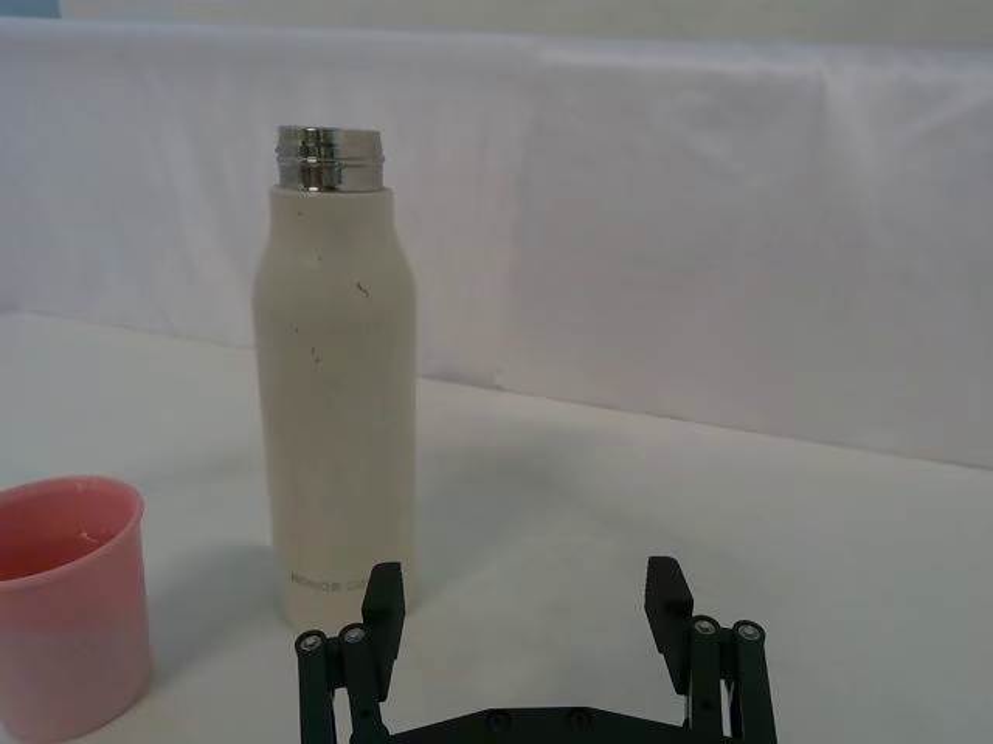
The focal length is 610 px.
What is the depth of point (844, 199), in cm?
46.1
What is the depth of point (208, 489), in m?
0.417
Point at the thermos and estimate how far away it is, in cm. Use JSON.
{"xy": [337, 402], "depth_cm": 25.3}
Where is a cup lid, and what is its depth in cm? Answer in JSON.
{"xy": [65, 606], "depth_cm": 21.6}
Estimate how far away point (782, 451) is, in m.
0.518
